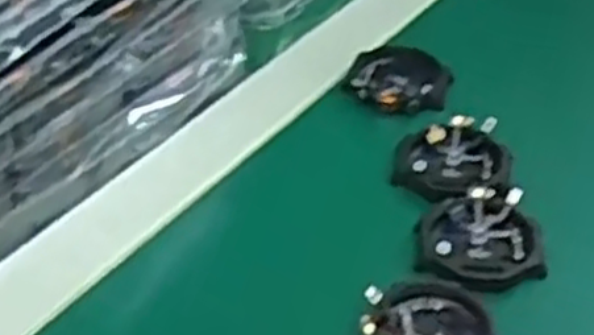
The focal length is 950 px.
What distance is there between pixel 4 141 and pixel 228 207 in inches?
4.65

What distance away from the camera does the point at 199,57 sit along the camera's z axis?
0.49 meters

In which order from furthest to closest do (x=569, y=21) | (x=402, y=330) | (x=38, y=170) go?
1. (x=569, y=21)
2. (x=38, y=170)
3. (x=402, y=330)

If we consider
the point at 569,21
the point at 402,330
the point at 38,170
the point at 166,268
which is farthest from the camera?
the point at 569,21

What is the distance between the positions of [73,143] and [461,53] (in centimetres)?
32.5

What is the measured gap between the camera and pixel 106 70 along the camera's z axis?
1.429ft

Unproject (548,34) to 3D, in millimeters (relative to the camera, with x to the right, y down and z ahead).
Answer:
(170, -89, 630)

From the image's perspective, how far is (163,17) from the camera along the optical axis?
45.5 cm

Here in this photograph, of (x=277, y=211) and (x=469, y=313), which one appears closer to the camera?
(x=469, y=313)

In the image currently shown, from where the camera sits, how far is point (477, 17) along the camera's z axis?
0.64 metres

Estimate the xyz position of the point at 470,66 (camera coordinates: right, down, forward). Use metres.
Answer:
(0.124, -0.072, 0.672)

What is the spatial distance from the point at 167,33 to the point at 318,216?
116 millimetres

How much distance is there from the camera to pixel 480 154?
452 millimetres

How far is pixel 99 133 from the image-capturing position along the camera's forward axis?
44.6cm

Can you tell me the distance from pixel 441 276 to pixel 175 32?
18.0cm

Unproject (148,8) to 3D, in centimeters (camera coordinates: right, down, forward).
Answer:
(-6.9, -7.4, 44.3)

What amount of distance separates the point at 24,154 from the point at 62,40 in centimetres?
5.2

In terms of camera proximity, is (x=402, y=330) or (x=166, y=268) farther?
(x=166, y=268)

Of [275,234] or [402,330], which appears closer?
[402,330]

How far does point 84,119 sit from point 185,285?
98mm

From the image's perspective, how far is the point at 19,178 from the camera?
1.391 ft

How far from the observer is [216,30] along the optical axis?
19.55 inches

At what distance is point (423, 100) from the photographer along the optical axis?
0.49 m
